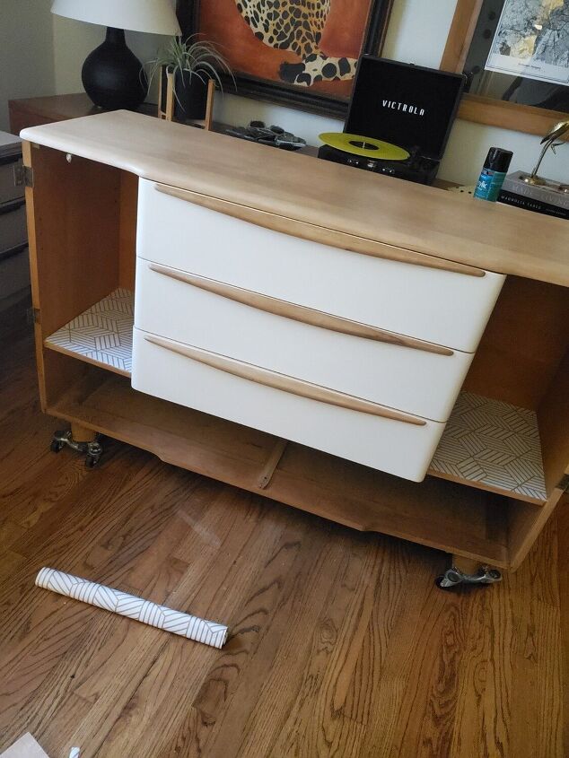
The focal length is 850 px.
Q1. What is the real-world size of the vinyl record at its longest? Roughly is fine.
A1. ~0.3 meters

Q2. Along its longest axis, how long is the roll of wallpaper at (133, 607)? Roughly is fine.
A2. ~0.5 meters

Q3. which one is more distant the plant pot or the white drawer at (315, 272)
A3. The plant pot

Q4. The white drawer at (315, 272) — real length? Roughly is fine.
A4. ~0.8 meters

